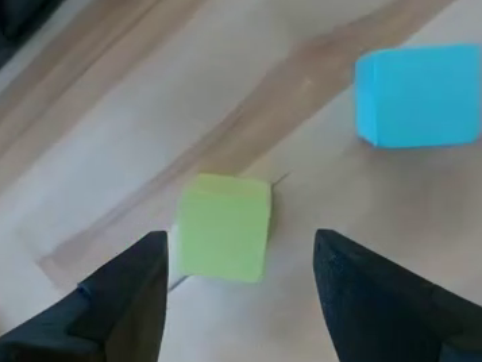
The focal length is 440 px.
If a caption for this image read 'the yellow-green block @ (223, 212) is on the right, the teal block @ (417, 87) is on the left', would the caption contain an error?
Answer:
yes
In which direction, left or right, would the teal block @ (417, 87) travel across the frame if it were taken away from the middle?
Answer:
right
